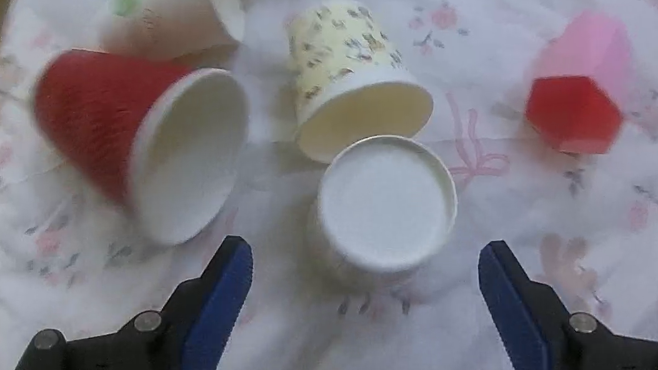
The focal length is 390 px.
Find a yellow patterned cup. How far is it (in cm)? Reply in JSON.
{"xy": [353, 76], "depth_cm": 16.5}
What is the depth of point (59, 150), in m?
0.162
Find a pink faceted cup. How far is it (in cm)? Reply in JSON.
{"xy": [581, 85], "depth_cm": 19.0}
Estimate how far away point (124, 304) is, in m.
0.171
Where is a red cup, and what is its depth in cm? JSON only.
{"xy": [137, 135], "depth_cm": 12.7}
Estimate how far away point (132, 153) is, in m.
0.127
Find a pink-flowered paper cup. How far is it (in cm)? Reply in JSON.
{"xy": [384, 210], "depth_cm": 14.3}
